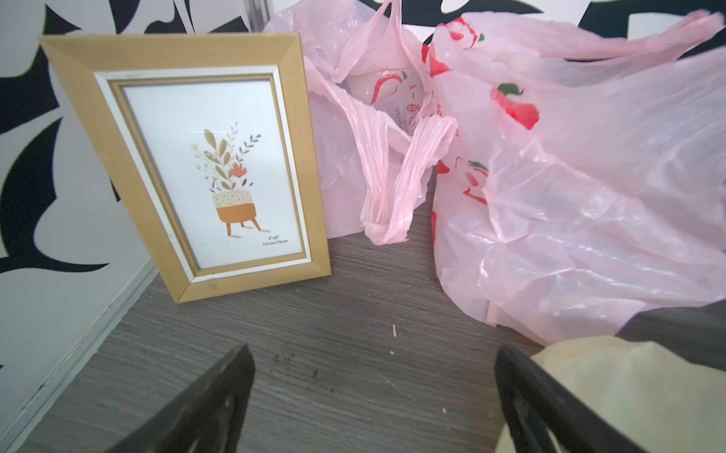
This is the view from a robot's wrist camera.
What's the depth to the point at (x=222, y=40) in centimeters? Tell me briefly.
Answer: The camera depth at the point at (x=222, y=40) is 15.0cm.
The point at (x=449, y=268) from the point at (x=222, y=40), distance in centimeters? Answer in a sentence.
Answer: The estimated distance from the point at (x=222, y=40) to the point at (x=449, y=268) is 23.3cm.
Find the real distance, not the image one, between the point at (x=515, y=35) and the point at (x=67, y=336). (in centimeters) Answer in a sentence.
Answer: The vector from the point at (x=515, y=35) to the point at (x=67, y=336) has a length of 52.3cm.
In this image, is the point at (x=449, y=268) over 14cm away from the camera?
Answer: yes
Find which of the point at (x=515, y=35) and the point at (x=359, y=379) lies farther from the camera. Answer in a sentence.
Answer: For the point at (x=515, y=35) versus the point at (x=359, y=379), the deeper object is the point at (x=515, y=35).
